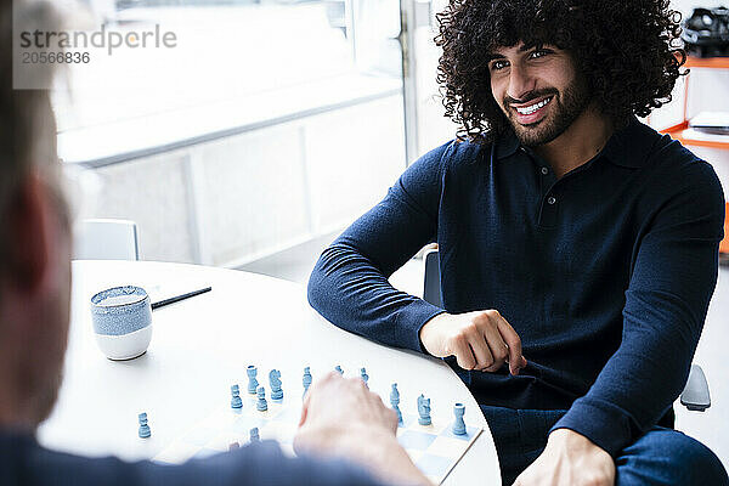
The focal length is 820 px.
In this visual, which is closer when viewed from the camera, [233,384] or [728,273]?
[233,384]

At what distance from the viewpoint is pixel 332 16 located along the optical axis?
11.8 ft

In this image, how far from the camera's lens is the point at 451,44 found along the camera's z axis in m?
1.75

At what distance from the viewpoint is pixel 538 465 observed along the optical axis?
1.05 meters

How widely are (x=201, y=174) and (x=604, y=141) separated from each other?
6.36ft

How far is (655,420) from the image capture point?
3.95 ft

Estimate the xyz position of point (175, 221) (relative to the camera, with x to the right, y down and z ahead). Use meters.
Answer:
(-0.73, -0.08, 3.15)

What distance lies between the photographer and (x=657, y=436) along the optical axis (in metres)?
1.13

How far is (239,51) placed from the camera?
3254mm

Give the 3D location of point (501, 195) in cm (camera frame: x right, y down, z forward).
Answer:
(26, -9, 158)

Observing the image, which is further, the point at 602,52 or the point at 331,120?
the point at 331,120

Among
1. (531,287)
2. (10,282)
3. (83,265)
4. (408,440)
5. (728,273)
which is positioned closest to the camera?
(10,282)

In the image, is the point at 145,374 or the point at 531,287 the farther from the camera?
the point at 531,287

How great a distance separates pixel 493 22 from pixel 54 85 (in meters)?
1.30

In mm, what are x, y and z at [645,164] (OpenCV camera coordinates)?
(494, -138, 1444)

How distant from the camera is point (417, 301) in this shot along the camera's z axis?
1.37 m

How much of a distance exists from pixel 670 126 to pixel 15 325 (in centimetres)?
359

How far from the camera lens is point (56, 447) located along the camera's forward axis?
401mm

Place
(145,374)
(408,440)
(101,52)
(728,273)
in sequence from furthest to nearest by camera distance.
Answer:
(728,273) > (101,52) > (145,374) > (408,440)

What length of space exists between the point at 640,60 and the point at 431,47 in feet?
7.14

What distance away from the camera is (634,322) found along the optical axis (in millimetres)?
1284

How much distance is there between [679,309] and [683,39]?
7.48 ft

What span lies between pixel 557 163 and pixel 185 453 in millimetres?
920
